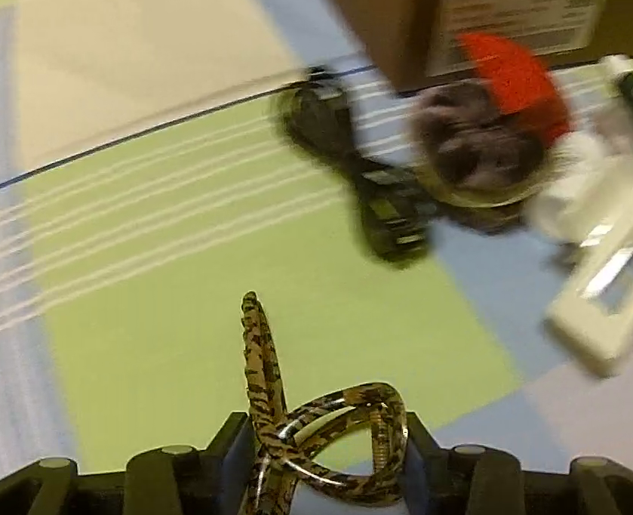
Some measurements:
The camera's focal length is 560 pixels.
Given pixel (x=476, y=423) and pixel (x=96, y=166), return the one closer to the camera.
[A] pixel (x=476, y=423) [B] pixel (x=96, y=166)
A
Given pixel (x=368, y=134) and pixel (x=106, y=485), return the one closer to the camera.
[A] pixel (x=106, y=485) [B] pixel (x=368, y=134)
A
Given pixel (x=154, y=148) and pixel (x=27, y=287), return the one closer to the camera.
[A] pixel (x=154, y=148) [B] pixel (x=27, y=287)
B
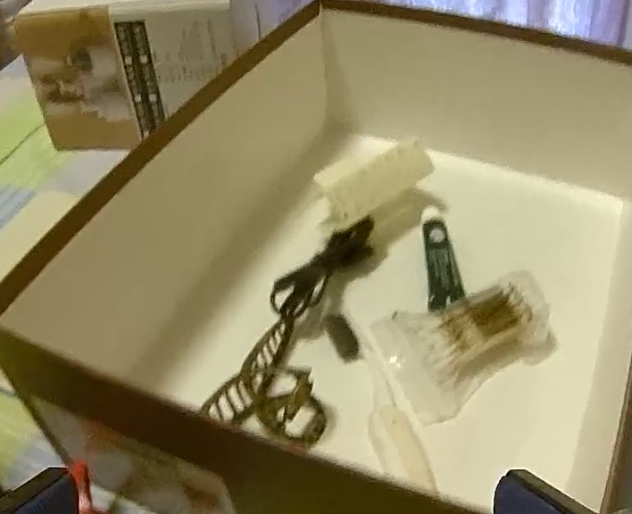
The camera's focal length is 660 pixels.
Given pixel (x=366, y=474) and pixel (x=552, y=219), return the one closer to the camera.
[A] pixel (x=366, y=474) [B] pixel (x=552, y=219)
A
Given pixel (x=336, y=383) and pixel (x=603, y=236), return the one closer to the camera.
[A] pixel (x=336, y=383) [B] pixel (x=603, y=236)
A
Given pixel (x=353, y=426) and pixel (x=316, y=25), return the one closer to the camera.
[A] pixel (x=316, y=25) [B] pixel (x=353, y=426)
B
